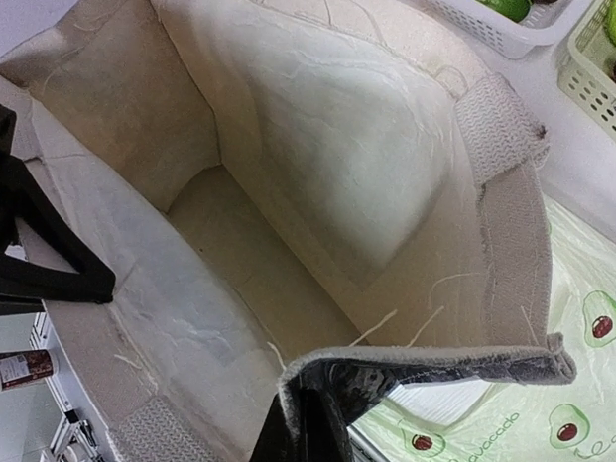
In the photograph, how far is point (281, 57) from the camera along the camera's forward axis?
195 mm

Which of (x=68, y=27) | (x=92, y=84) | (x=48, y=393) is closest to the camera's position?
(x=68, y=27)

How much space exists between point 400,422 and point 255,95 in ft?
1.117

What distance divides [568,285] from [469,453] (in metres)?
0.196

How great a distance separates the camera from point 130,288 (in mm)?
134

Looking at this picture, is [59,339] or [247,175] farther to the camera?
[247,175]

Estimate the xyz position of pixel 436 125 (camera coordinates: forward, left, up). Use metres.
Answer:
(0.146, -0.060, 0.049)

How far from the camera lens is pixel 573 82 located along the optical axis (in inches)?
9.14

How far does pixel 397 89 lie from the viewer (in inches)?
6.20

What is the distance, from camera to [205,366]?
0.123 m

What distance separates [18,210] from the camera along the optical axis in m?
0.115

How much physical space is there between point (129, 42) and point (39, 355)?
2.290ft

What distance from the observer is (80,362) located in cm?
10.4

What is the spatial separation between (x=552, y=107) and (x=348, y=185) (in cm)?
23.6

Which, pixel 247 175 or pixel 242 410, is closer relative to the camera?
pixel 242 410

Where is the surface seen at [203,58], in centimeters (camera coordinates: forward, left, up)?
(25.0, 8.6, 14.4)

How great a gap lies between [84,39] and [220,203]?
24.4 centimetres

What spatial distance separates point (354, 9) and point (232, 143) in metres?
0.217

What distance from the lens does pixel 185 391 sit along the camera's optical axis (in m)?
0.111

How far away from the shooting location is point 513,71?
0.284 meters

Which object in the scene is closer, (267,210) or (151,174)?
(151,174)

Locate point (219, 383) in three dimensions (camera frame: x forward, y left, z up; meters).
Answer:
(0.119, 0.034, -0.058)

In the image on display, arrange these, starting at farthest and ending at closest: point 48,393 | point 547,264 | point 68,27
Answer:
point 48,393 → point 68,27 → point 547,264
